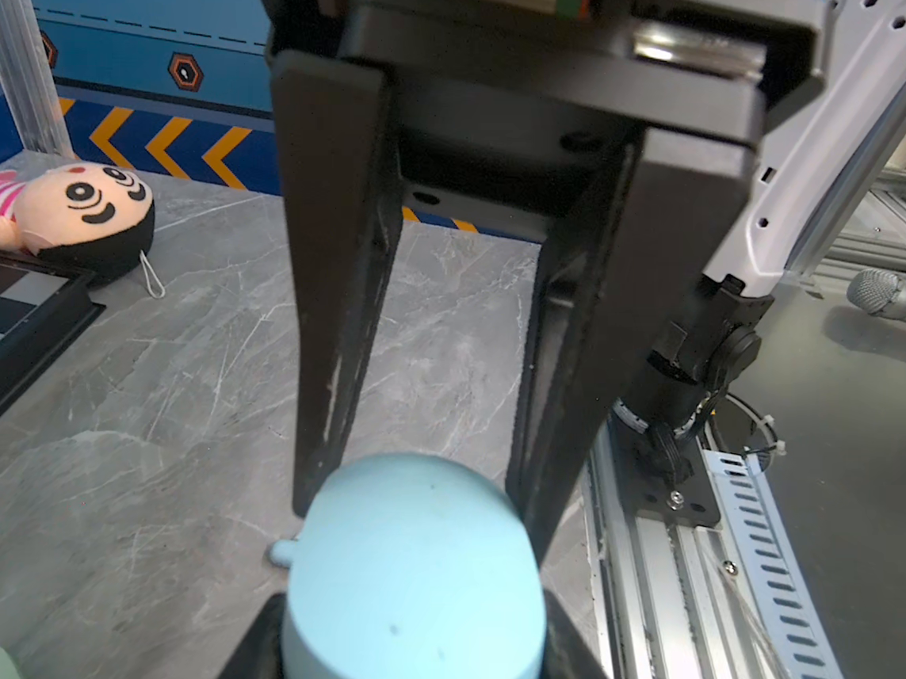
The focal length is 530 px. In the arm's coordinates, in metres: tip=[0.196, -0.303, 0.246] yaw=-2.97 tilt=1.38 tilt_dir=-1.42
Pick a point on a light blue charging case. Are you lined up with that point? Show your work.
Light blue charging case: pixel (416, 608)
Going straight down, the gripper lands at: (406, 624)
Offset right in the image ≈ 0.000 m
Offset up in the image ≈ -0.007 m (as if seen from straight overhead; perspective puts the point's pixel above the landing spot)
Image right, in the arm's axes = (cos(yaw), sin(yaw)) = (cos(-2.97), sin(-2.97)) = (-0.985, -0.171)
Image up, in the arm's axes = (-sin(yaw), cos(yaw)) = (0.171, -0.985)
Move = offset right · image right + offset up · image up = 0.000 · (-0.985, -0.171) + (-0.007) · (0.171, -0.985) = (-0.001, 0.007) m
Goal = tip + move = (0.196, -0.303) + (-0.001, 0.007) = (0.195, -0.296) m
Distance to move = √((-0.001)² + 0.007²) = 0.007 m
Lined up (within 0.02 m)? 0.007 < 0.02, so yes
